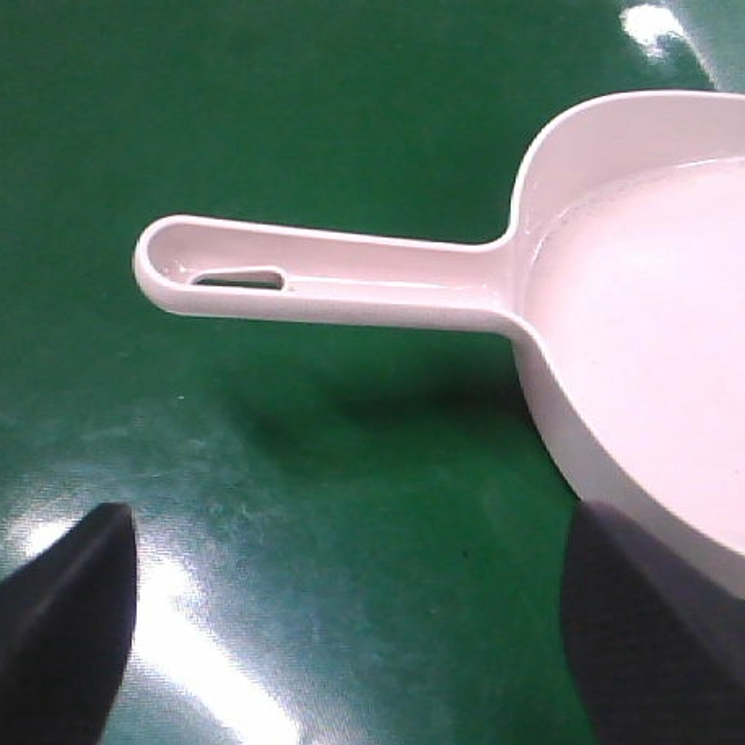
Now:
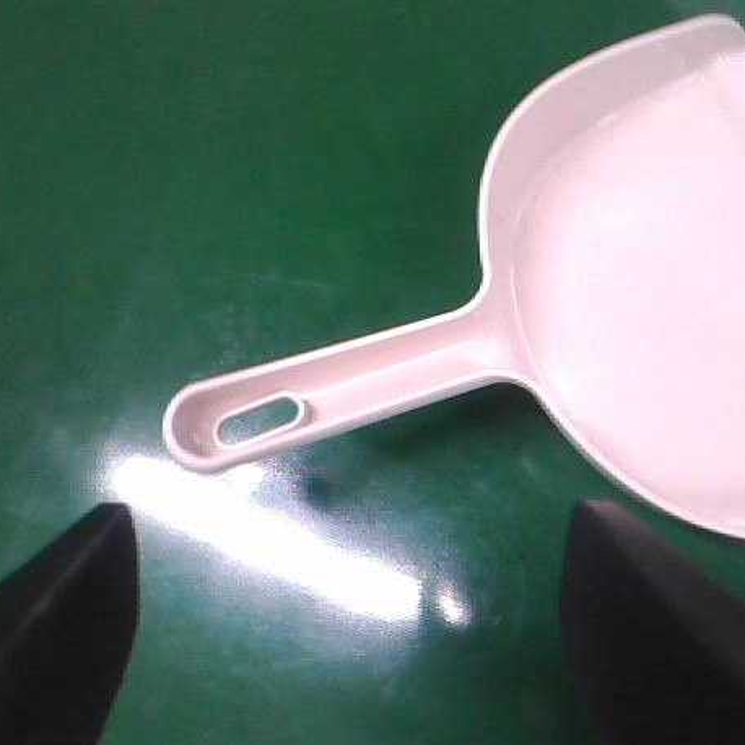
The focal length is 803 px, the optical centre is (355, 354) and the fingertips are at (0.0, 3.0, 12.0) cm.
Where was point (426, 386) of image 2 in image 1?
[423, 299]
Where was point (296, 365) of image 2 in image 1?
[291, 237]
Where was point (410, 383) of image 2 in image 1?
[406, 294]
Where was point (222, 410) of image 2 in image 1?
[202, 264]
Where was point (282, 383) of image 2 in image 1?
[272, 258]
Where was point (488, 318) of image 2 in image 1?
[502, 269]
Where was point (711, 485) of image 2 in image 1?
[704, 512]
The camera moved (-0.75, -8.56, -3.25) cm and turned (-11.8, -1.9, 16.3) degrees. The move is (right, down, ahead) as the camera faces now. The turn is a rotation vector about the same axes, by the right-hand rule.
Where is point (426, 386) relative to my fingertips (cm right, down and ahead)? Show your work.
Match in image 1: (423, 299)
Lens distortion: small
With the camera's turn undone = (423, 299) rotated by (11.8, 1.9, -16.3) degrees = (410, 108)
Parallax in y = 108 - 386 = -278 px
Pixels from centre = 108 - 354 = -246 px
Depth = (focal length × move down - pixels from centre × move ahead) / parallax = (803 × (-8.56) - (-246) × (-3.25)) / (-278) = (-6873.68 - 799.5) / (-278) = -7673.18 / (-278) = 27.6 cm
Right of the camera = (x - centre x) × depth / focal length = (426 - 355) × 27.6 / 803 = 2.4 cm
Down from the camera = (y - centre y) × depth / focal length = (386 - 354) × 27.6 / 803 = 1.1 cm
Offset = (right, down, depth) - fingertips = (2.4, 1.1, 27.6) - (0.0, 3.0, 12.0) = (2.4, -1.9, 15.6) cm
Between the fingers? no
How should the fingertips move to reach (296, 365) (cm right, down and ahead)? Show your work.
Match in image 1: (291, 237)
Lens distortion: small
With the camera's turn undone = (291, 237) rotated by (11.8, 1.9, -16.3) degrees = (259, 84)
Parallax in y = 84 - 365 = -281 px
Pixels from centre = 84 - 354 = -270 px
Depth = (focal length × move down - pixels from centre × move ahead) / parallax = (803 × (-8.56) - (-270) × (-3.25)) / (-281) = (-6873.68 - 877.5) / (-281) = -7751.18 / (-281) = 27.6 cm
Right of the camera = (x - centre x) × depth / focal length = (296 - 355) × 27.6 / 803 = -2.0 cm
Down from the camera = (y - centre y) × depth / focal length = (365 - 354) × 27.6 / 803 = 0.4 cm
Offset = (right, down, depth) - fingertips = (-2.0, 0.4, 27.6) - (0.0, 3.0, 12.0) = (-2.0, -2.6, 15.6) cm
Between the fingers? no
